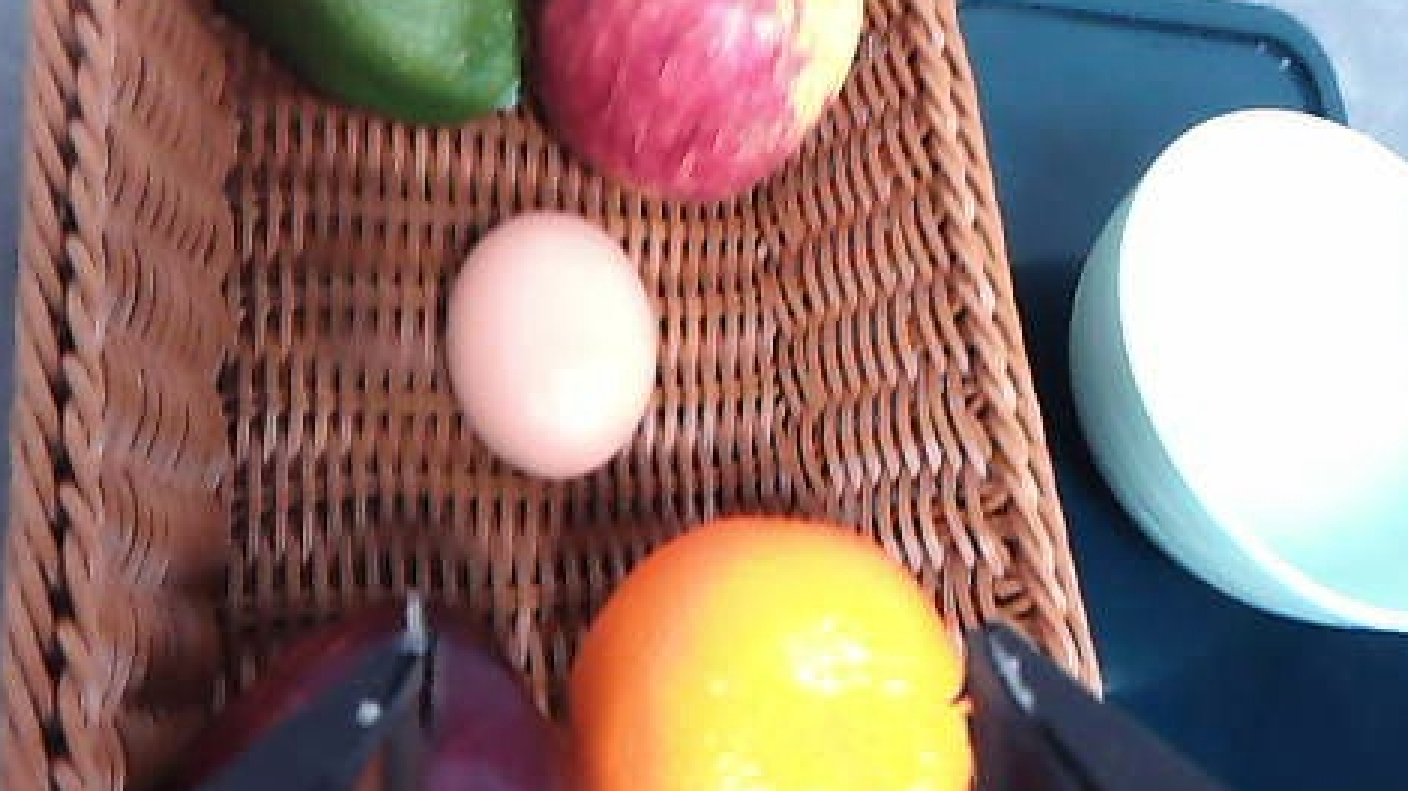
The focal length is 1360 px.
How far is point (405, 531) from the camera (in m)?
0.288
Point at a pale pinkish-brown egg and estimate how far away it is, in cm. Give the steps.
Position in the image: (549, 313)
Opposite edges: (552, 214), (552, 477)
Span in pixels = 477 - 214 = 263 px
Actual span ≈ 5.6 cm
Distance = focal length * actual span / span in pixels = 1360 * 5.6 / 263 = 29.0 cm
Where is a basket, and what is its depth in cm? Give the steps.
Position in the image: (250, 462)
Opposite edges: (19, 282), (968, 79)
Span in pixels = sqrt((968 - 19)^2 + (282 - 79)^2) = 970 px
Actual span ≈ 20.8 cm
Distance = focal length * actual span / span in pixels = 1360 * 20.8 / 970 = 29.2 cm
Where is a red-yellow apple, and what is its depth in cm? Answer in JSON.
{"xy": [702, 7], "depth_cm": 27.9}
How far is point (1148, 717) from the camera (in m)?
0.355
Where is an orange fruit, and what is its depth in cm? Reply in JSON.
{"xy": [771, 717], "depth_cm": 24.2}
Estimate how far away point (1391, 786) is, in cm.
37.7
